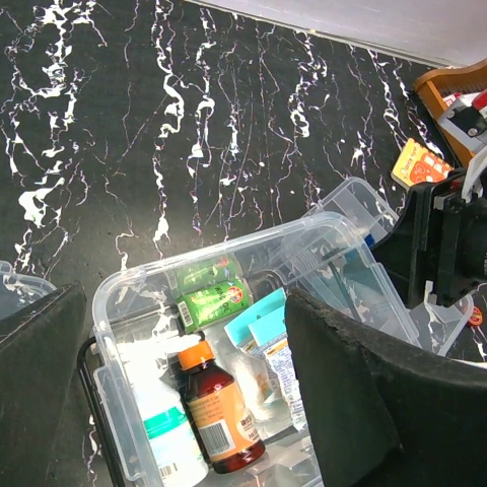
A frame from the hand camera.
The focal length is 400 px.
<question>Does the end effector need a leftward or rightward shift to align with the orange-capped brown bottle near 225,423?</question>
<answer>right</answer>
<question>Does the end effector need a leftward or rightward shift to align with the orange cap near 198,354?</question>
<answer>right</answer>
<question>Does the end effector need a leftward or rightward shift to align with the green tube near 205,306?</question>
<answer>right</answer>
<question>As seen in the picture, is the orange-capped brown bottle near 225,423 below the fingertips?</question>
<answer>Yes</answer>
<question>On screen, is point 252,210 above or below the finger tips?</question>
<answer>Above</answer>
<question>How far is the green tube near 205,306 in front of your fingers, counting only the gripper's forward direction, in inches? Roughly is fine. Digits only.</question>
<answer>4</answer>
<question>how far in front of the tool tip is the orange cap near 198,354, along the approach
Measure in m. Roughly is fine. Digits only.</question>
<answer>0.06</answer>
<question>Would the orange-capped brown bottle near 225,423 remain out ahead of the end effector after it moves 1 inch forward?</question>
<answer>No</answer>
